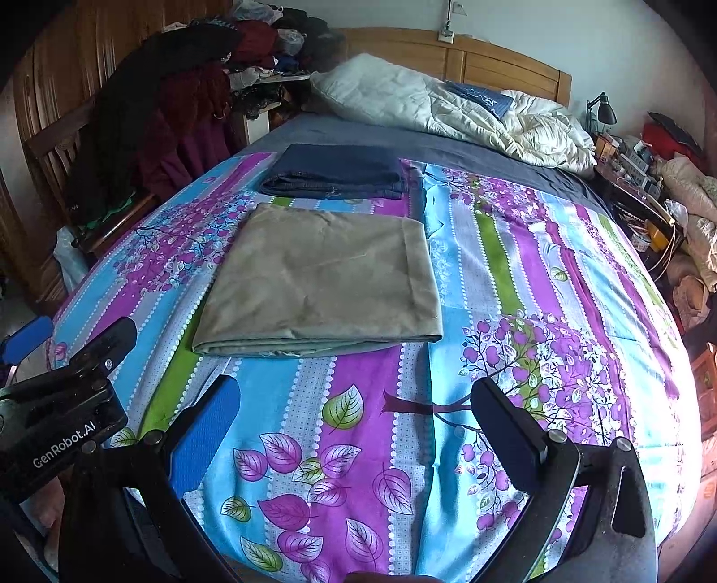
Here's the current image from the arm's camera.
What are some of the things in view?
In view are a bed with a wooden headboard, a colourful floral cover, folded khaki and dark blue cloths, a rumpled white quilt, a desk lamp, piled clothes and black gripper jaws with blue pads.
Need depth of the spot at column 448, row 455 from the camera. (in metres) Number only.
0.253
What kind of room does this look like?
A cluttered bedroom
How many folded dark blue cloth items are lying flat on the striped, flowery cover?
There is one folded dark blue cloth item on the cover.
